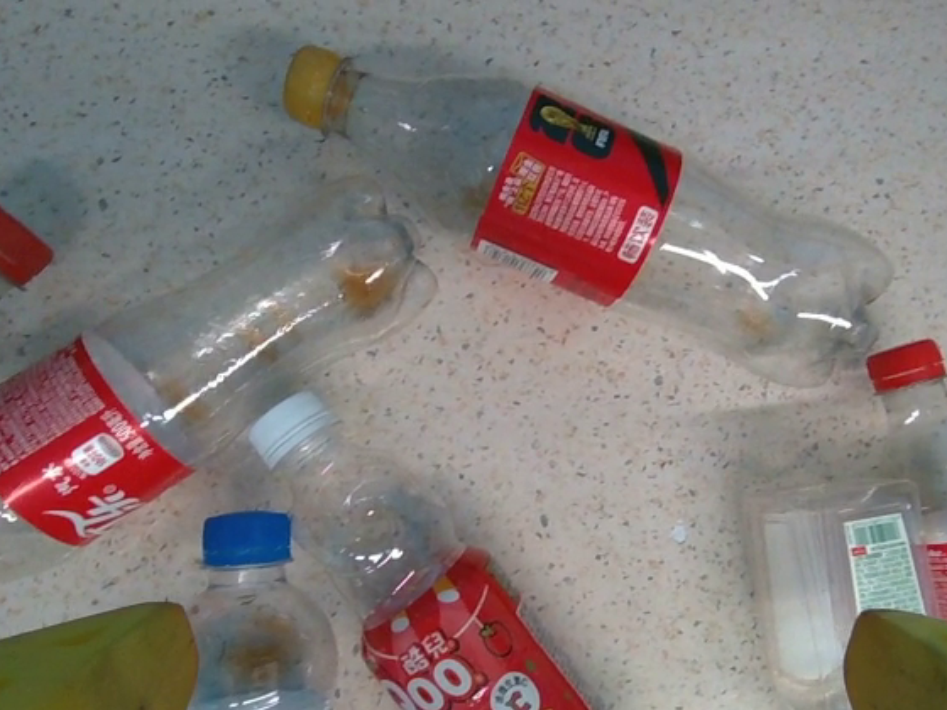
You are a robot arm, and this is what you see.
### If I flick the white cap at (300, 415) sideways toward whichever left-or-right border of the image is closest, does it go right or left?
left

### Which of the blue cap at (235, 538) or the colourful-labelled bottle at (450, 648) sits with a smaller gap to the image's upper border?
the blue cap

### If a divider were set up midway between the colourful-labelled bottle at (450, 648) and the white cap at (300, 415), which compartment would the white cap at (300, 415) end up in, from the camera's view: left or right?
left

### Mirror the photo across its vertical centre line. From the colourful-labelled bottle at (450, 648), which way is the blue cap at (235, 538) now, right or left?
right

